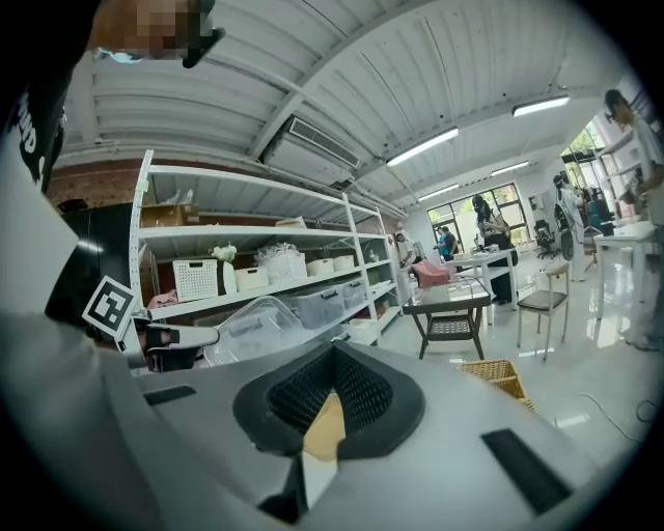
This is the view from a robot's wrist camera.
<question>Which is closer to where the photo was taken from, the spot at pixel 342,252 or the spot at pixel 303,275?</question>
<answer>the spot at pixel 303,275</answer>
<question>does the spot at pixel 382,327 sit further than 1.3 metres away from the lens</question>
<answer>yep</answer>
<question>From the camera, how far is the spot at pixel 205,184? Measure in m.</question>
<answer>around 0.87 metres</answer>
<question>distance from camera to the spot at pixel 408,198? Measure in m.</question>
<answer>around 4.45 metres</answer>
<question>Camera-to-spot at pixel 226,142 range? Measure in m.</question>
<answer>around 1.42 metres</answer>
